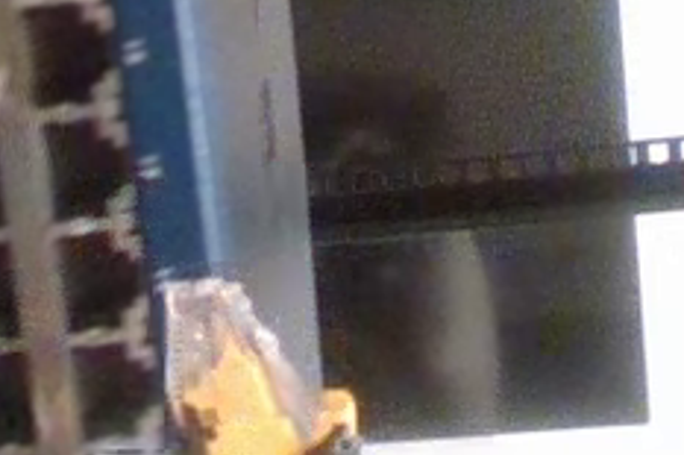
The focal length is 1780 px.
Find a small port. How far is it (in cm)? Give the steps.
Pixel: (71, 60)
Edge pixels: (64, 8), (76, 101)
Apparent span = √((76 − 64)² + (101 − 8)²) = 94 px
Real span ≈ 1.1 cm
Depth = focal length × real span ÷ apparent span = 1780 × 1.1 ÷ 94 = 20.8 cm
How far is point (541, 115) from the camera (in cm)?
282.6
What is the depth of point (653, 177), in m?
0.917
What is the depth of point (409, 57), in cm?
282.5
